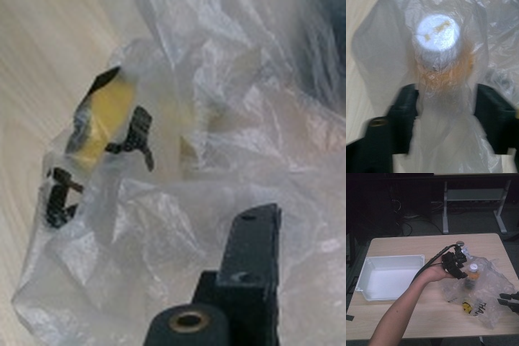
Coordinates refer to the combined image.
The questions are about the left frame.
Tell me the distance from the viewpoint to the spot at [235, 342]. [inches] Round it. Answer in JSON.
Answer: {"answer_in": 3}
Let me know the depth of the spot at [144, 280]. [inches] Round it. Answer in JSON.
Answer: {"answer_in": 8}
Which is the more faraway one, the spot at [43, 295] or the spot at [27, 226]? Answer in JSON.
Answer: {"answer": "spot at [27, 226]"}
